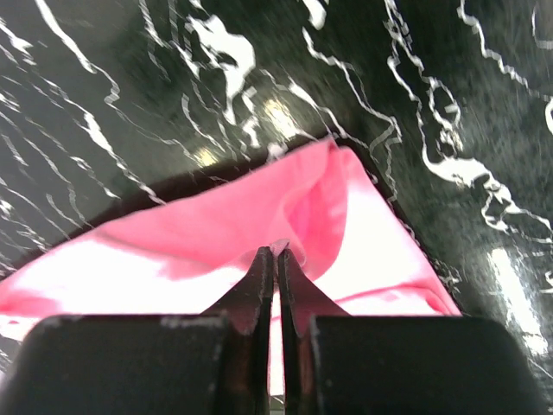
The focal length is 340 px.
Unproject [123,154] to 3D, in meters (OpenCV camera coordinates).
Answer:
(-0.115, -0.042, 0.248)

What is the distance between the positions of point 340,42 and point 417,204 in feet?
0.328

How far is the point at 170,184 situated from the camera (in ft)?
0.820

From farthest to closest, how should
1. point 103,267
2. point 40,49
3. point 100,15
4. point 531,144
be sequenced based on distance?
point 103,267 → point 40,49 → point 100,15 → point 531,144

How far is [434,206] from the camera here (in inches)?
7.74

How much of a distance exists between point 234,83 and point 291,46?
39 mm

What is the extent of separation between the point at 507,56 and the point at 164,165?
20.8 centimetres

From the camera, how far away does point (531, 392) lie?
3.0 centimetres

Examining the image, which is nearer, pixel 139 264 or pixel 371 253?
pixel 371 253

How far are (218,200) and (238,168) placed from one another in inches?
1.15

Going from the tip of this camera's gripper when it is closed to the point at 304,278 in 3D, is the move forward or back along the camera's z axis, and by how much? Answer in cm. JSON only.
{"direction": "back", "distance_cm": 4.4}

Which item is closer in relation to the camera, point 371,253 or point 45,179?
point 371,253

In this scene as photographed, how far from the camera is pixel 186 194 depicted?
0.251 meters

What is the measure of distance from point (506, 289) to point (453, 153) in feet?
0.339

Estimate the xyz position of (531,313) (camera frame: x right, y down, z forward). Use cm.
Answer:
(16.4, 6.7, 21.8)

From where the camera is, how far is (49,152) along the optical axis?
0.271m

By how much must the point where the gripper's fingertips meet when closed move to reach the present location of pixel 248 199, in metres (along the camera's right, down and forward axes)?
(-0.019, -0.027, 0.077)

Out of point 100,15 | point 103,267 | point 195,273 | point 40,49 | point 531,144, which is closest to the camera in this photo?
point 531,144

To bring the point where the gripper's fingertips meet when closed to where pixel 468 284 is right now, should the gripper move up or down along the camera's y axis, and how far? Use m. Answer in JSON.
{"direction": "down", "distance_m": 0.029}

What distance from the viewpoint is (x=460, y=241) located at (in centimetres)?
20.4

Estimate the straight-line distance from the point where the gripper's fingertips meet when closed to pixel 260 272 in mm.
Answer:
39

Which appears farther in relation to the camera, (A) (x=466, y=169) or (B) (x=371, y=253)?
(B) (x=371, y=253)

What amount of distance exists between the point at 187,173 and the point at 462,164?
17.3 cm

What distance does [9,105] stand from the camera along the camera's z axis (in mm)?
254

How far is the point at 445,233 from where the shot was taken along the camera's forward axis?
0.670ft

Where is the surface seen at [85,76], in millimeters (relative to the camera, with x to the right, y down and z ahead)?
(-127, -88, 219)

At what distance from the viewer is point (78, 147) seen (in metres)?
0.258
